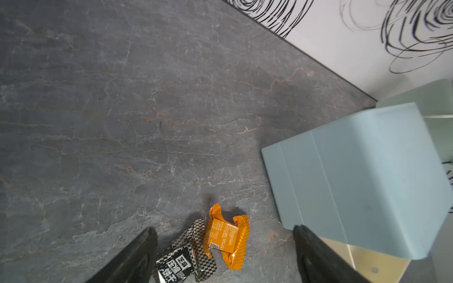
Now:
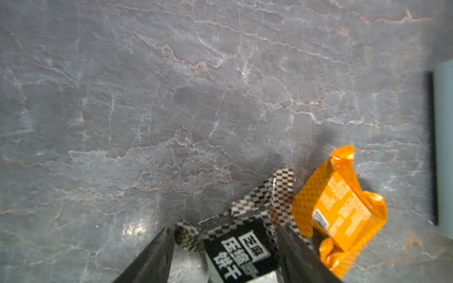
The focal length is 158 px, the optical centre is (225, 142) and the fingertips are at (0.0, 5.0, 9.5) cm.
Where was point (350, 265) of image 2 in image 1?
[242, 259]
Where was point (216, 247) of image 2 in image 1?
[163, 266]
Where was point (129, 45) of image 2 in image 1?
[109, 170]
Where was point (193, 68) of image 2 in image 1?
[145, 174]
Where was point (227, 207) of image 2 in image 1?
[169, 244]
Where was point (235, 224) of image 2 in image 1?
[173, 252]
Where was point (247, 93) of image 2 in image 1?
[175, 180]
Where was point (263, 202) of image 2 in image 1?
[188, 238]
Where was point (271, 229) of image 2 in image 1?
[191, 251]
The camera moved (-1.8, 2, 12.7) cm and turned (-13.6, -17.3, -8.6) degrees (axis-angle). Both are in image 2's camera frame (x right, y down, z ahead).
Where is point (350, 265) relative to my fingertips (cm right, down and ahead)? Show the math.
Same point in image 1: (242, 259)
Lens distortion: small
With the camera's turn undone = (242, 259) rotated by (13.6, 17.3, 8.6) degrees = (273, 218)
Shift in x = 273 - 350 = -77 px
Pixels from centre = 273 - 225 = 48 px
Depth = (focal length * move right - pixels from centre * move ahead) / shift = (158 * (-1.8) - 48 * 12.7) / (-77) = (-284.4 - 609.6) / (-77) = -894 / (-77) = 11.6 cm
Right of the camera ≈ 9.2 cm
Down from the camera ≈ 8.4 cm
From the fingertips = (right, down, depth) - fingertips = (9.2, 8.4, 11.6) - (0.0, 5.0, 9.5) = (9.2, 3.4, 2.1) cm
Would closing now pinch that exact spot? no
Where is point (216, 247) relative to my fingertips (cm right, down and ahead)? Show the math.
Same point in image 1: (163, 266)
Lens distortion: small, but non-square pixels can throw off triangulation
Depth by eye ≈ 8.6 cm
Right of the camera ≈ -0.5 cm
Down from the camera ≈ 5.3 cm
From the fingertips = (right, down, depth) - fingertips = (-0.5, 5.3, 8.6) - (0.0, 5.0, 9.5) = (-0.5, 0.3, -0.9) cm
Would closing now pinch that exact spot? yes
